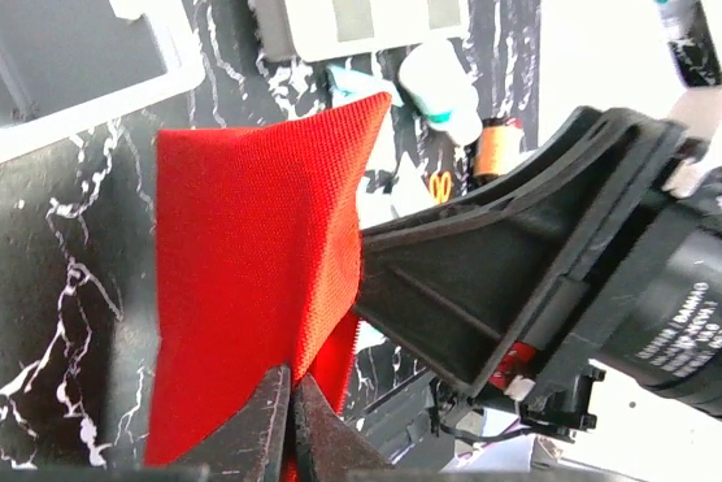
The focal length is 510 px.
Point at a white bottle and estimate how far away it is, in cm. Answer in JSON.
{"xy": [431, 74], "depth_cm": 41.8}
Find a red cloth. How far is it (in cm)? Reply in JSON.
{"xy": [259, 243], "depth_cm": 15.5}
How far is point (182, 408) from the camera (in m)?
0.195
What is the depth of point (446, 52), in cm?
41.3
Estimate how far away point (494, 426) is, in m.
0.651
